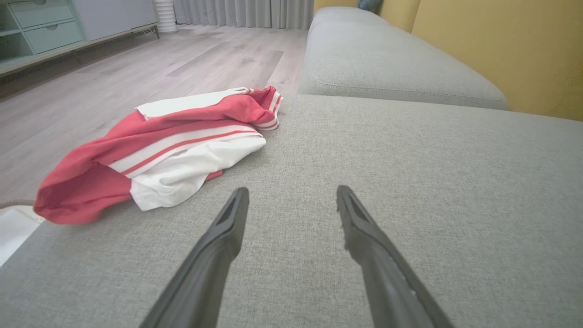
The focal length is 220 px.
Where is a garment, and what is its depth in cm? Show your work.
Pixel: (173, 146)
Endpoints: (56, 223), (257, 89)
Size in pixels = sqrt((257 - 56)^2 + (223 - 89)^2) = 242 px
True size ≈ 24.5 cm
Distance from the camera = focal length * true size / size in pixels = 220 * 24.5 / 242 = 22.3 cm
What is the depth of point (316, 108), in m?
0.35
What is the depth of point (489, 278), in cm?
15.5
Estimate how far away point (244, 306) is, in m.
0.15
